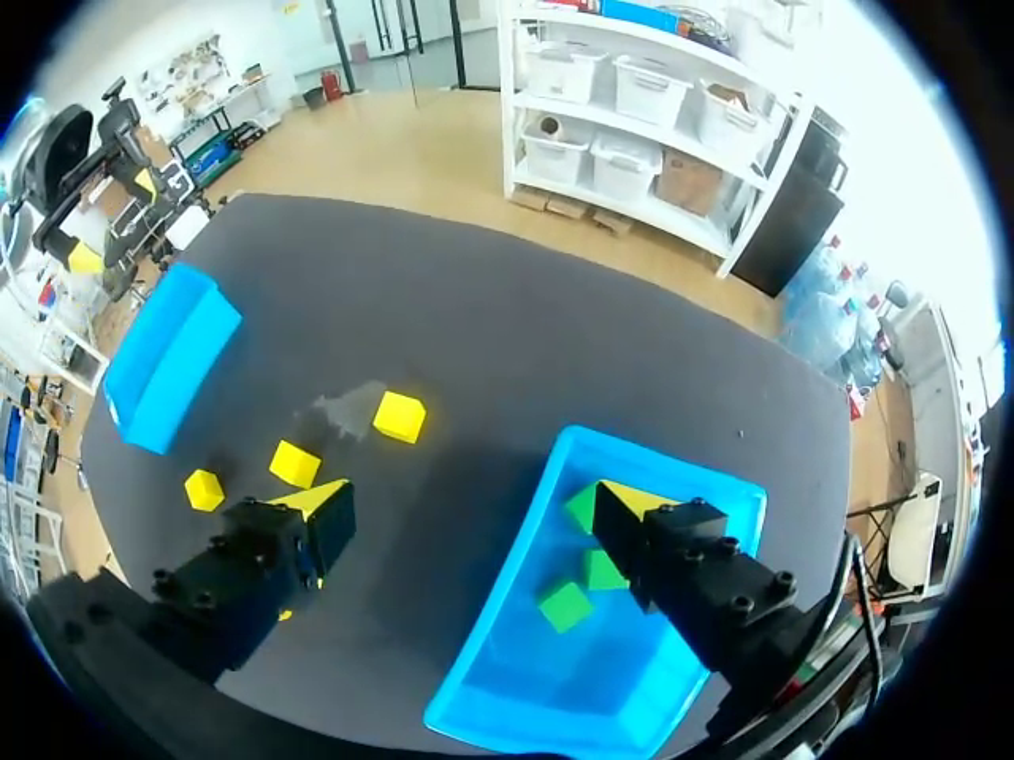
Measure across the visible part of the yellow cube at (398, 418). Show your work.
Physical span ≈ 3.4 cm
Edge pixels: (393, 436), (406, 395)
Span in the image = √((406 - 393)² + (436 - 395)²) = 43 px
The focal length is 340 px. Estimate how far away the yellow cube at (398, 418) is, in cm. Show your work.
Distance = focal length · physical span / span in the image = 340 · 3.4 / 43 = 26.9 cm
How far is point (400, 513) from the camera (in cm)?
24.6
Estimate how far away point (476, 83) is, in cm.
229.1
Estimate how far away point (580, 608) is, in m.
0.175
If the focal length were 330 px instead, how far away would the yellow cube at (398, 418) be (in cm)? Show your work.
Distance = focal length · physical span / span in the image = 330 · 3.4 / 43 = 26.1 cm
